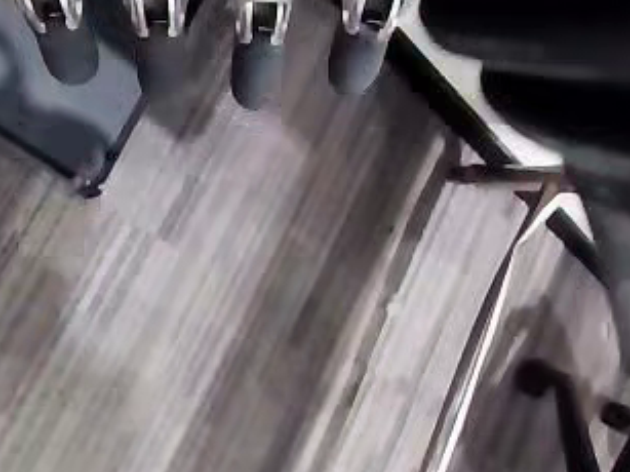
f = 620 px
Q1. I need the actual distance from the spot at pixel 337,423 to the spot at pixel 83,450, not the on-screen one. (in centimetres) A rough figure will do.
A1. 36

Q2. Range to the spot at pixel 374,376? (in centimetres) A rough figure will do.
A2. 90

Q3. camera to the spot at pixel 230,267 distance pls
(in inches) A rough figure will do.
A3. 29

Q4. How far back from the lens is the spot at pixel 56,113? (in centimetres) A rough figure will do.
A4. 46

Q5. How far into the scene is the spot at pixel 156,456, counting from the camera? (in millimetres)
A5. 699

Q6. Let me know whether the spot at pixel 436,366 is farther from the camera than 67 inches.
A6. no

